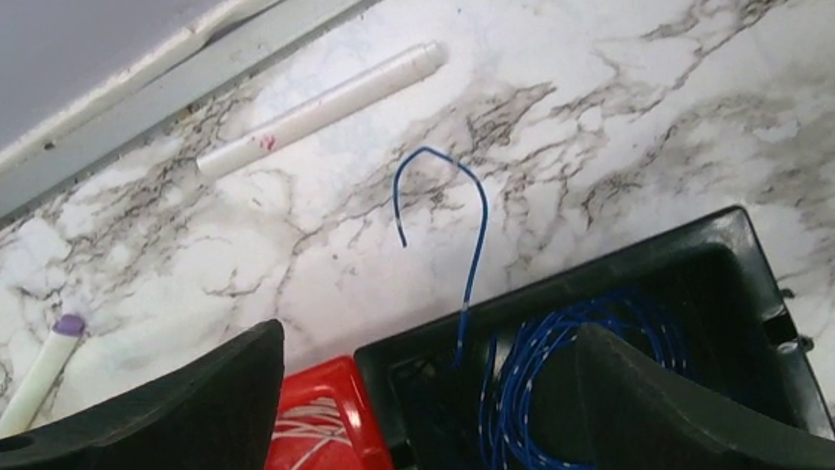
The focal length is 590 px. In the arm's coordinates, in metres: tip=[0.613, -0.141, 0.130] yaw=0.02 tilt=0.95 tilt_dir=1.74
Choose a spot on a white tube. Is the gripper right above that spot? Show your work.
White tube: at (422, 60)
Going straight down, the gripper lands at: (449, 331)
Offset right in the picture ≈ -0.026 m
Offset up in the picture ≈ 0.111 m
Picture right, in the arm's axes = (cos(yaw), sin(yaw)) = (cos(0.02), sin(0.02)) = (1.000, 0.020)
Picture up, in the arm's axes = (-sin(yaw), cos(yaw)) = (-0.020, 1.000)
Move = offset right × picture right + offset up × picture up = -0.026 × (1.000, 0.020) + 0.111 × (-0.020, 1.000) = (-0.028, 0.110) m
Goal = tip + move = (0.613, -0.141) + (-0.028, 0.110) = (0.585, -0.031) m
Distance to move = √((-0.028)² + 0.110²) = 0.114 m
Lined up (within 0.02 m)? 0.114 ≥ 0.02, so no
